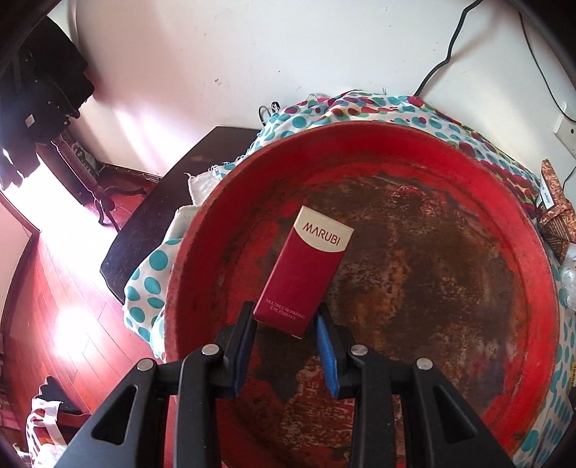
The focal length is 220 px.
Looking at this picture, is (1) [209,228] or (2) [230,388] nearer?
(2) [230,388]

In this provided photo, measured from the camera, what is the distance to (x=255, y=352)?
12.6cm

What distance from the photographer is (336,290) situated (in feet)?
0.469

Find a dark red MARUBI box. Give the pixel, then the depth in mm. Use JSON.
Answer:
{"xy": [304, 273], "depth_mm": 102}

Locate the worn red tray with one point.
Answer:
[504, 201]

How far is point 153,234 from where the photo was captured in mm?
372

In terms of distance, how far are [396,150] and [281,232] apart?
15.0 cm

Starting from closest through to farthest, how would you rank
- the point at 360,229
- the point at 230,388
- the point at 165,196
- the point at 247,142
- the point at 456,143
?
1. the point at 230,388
2. the point at 360,229
3. the point at 456,143
4. the point at 165,196
5. the point at 247,142

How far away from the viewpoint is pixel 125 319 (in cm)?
26.3

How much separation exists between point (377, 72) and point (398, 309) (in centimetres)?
38.3

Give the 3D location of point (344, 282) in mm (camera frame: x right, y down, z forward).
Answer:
(41, 24, 145)

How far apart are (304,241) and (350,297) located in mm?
62

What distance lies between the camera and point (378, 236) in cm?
16.1

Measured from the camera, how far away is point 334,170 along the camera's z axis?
0.195 meters

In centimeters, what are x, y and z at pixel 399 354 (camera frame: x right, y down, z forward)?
(7.5, 7.0, 11.7)

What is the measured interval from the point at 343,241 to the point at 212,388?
0.084 m

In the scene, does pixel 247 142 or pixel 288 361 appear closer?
pixel 288 361

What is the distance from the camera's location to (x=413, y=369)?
61 mm

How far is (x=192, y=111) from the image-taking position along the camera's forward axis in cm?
53.5
